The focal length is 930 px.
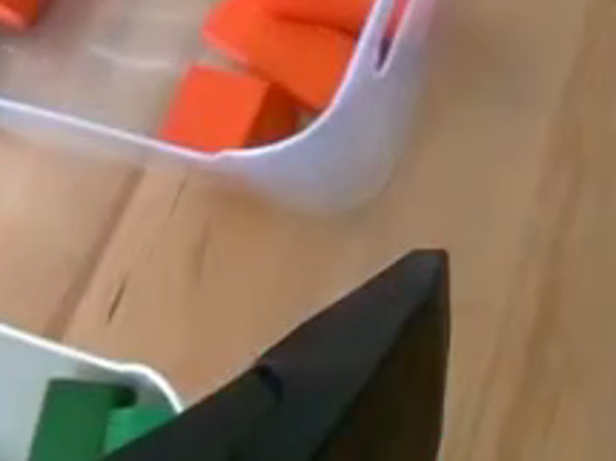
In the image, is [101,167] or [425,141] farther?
[101,167]

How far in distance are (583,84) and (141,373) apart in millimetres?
168

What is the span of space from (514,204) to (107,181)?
0.144m

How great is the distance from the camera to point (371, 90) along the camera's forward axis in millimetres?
265

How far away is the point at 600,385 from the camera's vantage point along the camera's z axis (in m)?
0.277

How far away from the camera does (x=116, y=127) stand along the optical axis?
0.358 meters

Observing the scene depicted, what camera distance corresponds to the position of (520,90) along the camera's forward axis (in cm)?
31.4

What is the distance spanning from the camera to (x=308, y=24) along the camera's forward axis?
327 millimetres

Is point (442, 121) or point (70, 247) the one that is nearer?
point (442, 121)

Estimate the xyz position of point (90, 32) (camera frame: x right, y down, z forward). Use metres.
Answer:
(-0.079, -0.075, 0.375)

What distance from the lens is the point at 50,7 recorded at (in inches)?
15.12

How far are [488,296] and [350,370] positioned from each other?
226 mm

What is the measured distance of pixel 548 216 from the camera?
0.297 meters

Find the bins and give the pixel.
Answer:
(113, 428)

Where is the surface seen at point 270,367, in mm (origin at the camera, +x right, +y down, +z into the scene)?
(-2, 11, 79)

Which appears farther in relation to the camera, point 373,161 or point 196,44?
point 196,44

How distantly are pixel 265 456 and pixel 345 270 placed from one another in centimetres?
25.0

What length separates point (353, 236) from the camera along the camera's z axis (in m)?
0.318
